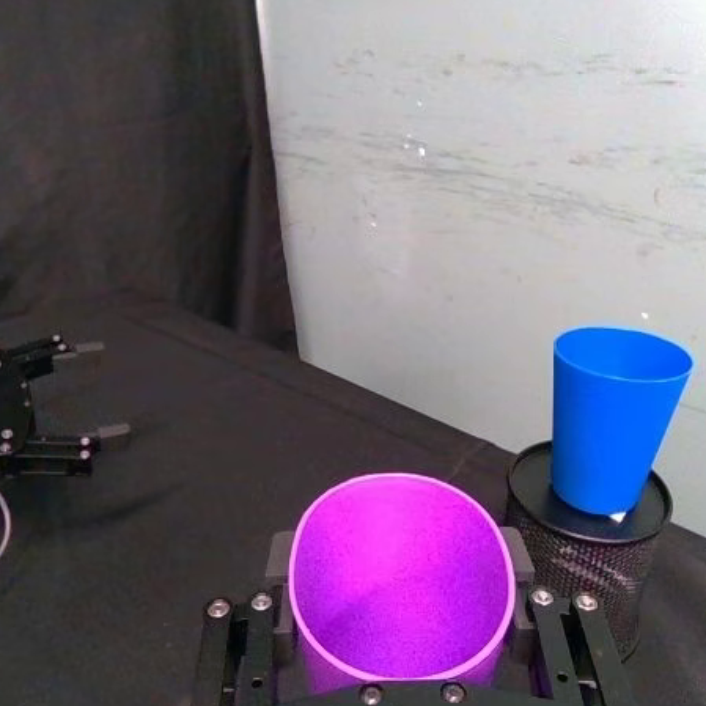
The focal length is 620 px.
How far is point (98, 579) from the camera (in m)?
0.400
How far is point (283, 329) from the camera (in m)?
1.051
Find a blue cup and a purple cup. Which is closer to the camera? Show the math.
Blue cup: at (595, 393), depth ≈ 28.1 cm
Purple cup: at (403, 587), depth ≈ 16.9 cm
Comparison: 16.9 < 28.1
Closer: purple cup
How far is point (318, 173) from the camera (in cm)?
96.7
